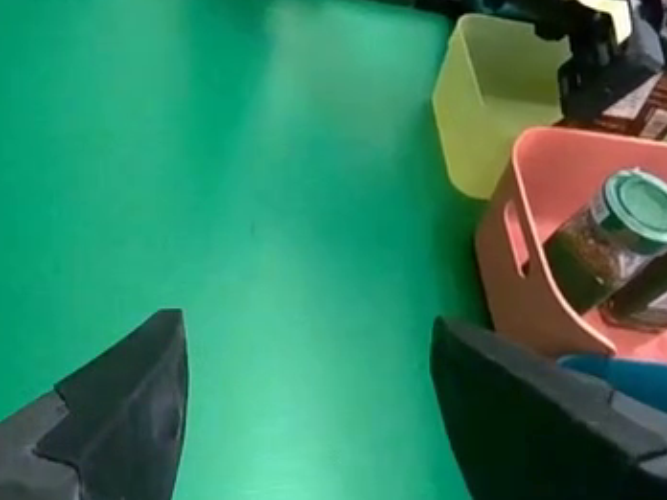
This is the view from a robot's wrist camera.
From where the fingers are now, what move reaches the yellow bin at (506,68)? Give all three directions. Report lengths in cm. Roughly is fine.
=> right by 18; up by 1; forward by 40
